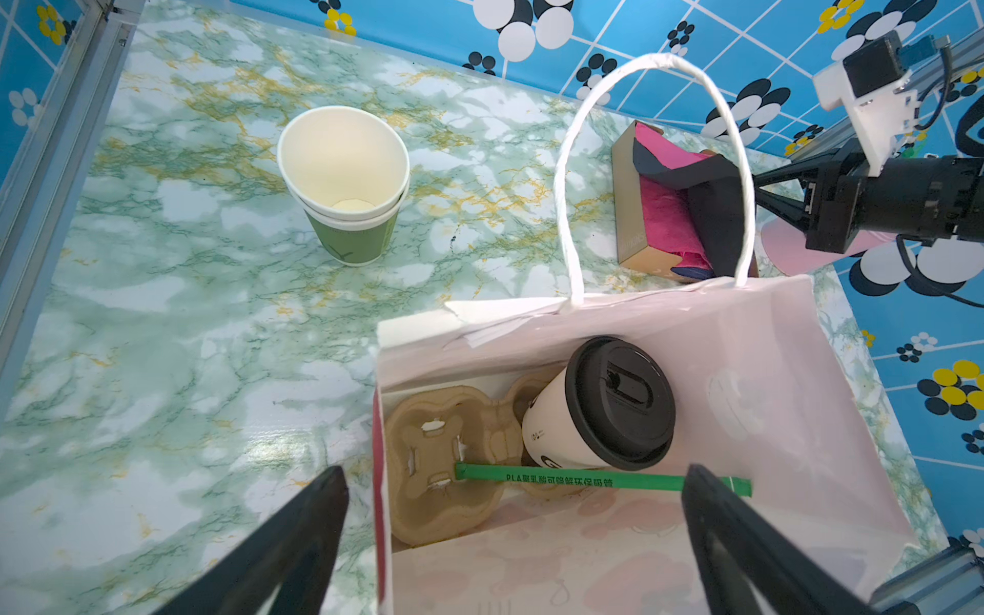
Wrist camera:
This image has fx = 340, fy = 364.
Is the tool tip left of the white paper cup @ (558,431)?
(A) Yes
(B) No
A
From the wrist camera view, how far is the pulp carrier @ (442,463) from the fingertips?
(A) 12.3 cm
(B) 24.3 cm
B
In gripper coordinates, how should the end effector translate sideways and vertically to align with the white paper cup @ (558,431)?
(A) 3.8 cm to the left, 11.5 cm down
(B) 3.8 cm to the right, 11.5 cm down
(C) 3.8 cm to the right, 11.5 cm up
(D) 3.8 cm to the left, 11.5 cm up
B
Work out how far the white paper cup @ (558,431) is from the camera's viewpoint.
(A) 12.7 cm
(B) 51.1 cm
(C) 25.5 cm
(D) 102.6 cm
C
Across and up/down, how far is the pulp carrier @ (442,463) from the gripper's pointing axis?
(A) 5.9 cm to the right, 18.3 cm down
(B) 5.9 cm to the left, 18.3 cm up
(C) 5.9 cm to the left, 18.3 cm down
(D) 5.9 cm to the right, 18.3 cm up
C
